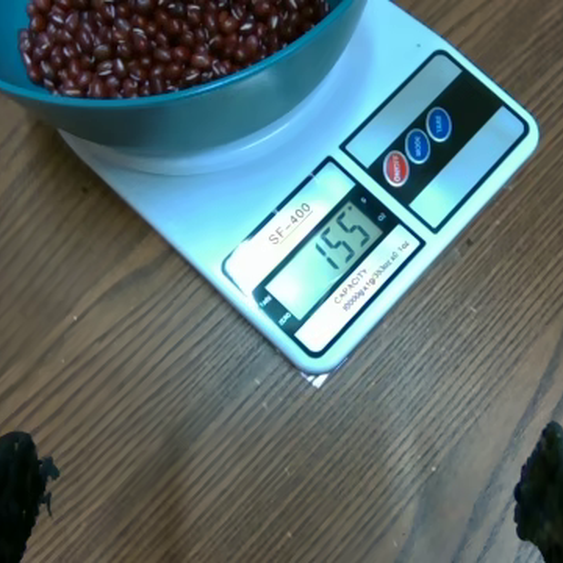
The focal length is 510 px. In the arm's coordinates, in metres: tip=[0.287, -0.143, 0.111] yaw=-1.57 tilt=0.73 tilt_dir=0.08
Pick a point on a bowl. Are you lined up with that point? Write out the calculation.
Bowl: at (183, 122)
Going straight down, the gripper lands at: (307, 441)
Gap right in the picture ≈ -0.036 m
Gap up in the picture ≈ 0.097 m
Picture right, in the arm's axes = (cos(yaw), sin(yaw)) = (cos(-1.57), sin(-1.57)) = (0.001, -1.000)
Picture up, in the arm's axes = (-sin(yaw), cos(yaw)) = (1.000, 0.001)
Move = gap right · picture right + gap up · picture up = -0.036 · (0.001, -1.000) + 0.097 · (1.000, 0.001) = (0.097, 0.036) m
Goal = tip + move = (0.287, -0.143) + (0.097, 0.036) = (0.384, -0.107) m
Distance to move = √(0.097² + 0.036²) = 0.103 m
Lined up (within 0.02 m)? 0.103 ≥ 0.02, so no
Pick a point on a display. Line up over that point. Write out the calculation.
Display: at (329, 252)
Going straight down, the gripper lands at: (307, 441)
Gap right in the picture ≈ 0.009 m
Gap up in the picture ≈ 0.076 m
Picture right, in the arm's axes = (cos(yaw), sin(yaw)) = (cos(-1.57), sin(-1.57)) = (0.001, -1.000)
Picture up, in the arm's axes = (-sin(yaw), cos(yaw)) = (1.000, 0.001)
Move = gap right · picture right + gap up · picture up = 0.009 · (0.001, -1.000) + 0.076 · (1.000, 0.001) = (0.076, -0.009) m
Goal = tip + move = (0.287, -0.143) + (0.076, -0.009) = (0.363, -0.152) m
Distance to move = √(0.076² + (-0.009)²) = 0.077 m
Lined up before moving (within 0.02 m)? 0.077 ≥ 0.02, so no
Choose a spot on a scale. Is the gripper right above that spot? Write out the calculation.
Scale: at (311, 213)
Going straight down, the gripper lands at: (307, 441)
Gap right in the picture ≈ 0.002 m
Gap up in the picture ≈ 0.093 m
Picture right, in the arm's axes = (cos(yaw), sin(yaw)) = (cos(-1.57), sin(-1.57)) = (0.001, -1.000)
Picture up, in the arm's axes = (-sin(yaw), cos(yaw)) = (1.000, 0.001)
Move = gap right · picture right + gap up · picture up = 0.002 · (0.001, -1.000) + 0.093 · (1.000, 0.001) = (0.093, -0.002) m
Goal = tip + move = (0.287, -0.143) + (0.093, -0.002) = (0.380, -0.145) m
Distance to move = √(0.093² + (-0.002)²) = 0.093 m
Lined up (within 0.02 m)? 0.093 ≥ 0.02, so no
